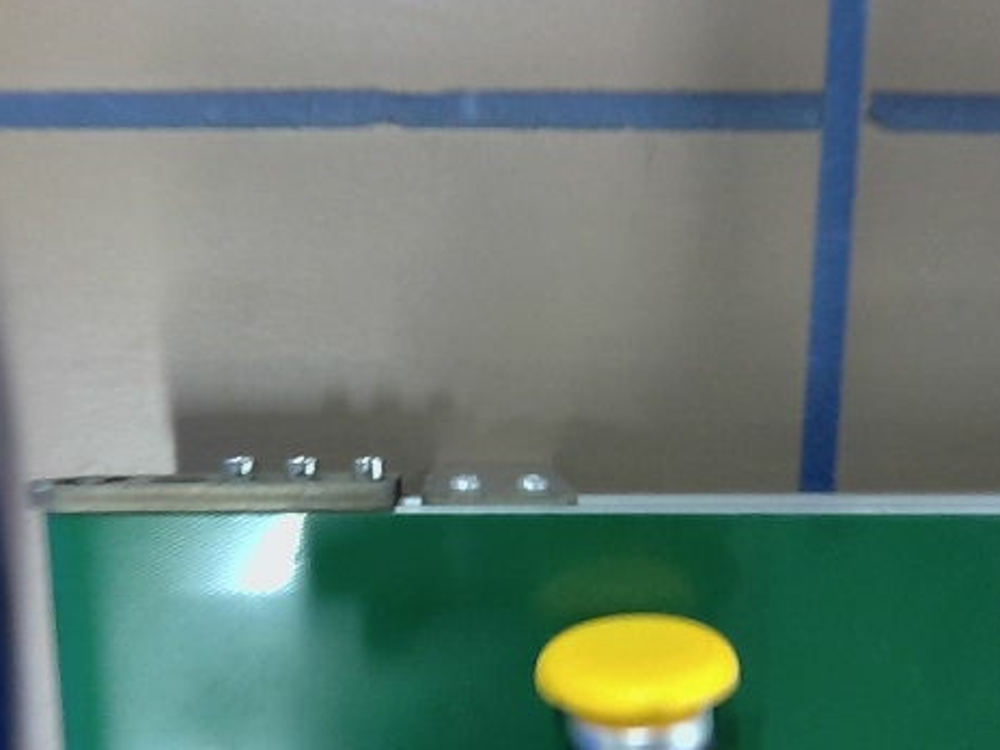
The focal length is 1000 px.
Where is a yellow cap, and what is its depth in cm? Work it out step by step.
Position in the image: (621, 669)
Edges: (537, 670), (738, 670)
Size in the image = 738 − 537 = 201 px
Physical size ≈ 4.3 cm
Distance = focal length × physical size / size in the image = 1000 × 4.3 / 201 = 21.4 cm
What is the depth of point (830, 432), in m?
0.276
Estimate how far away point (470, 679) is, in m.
0.222
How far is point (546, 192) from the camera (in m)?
0.271
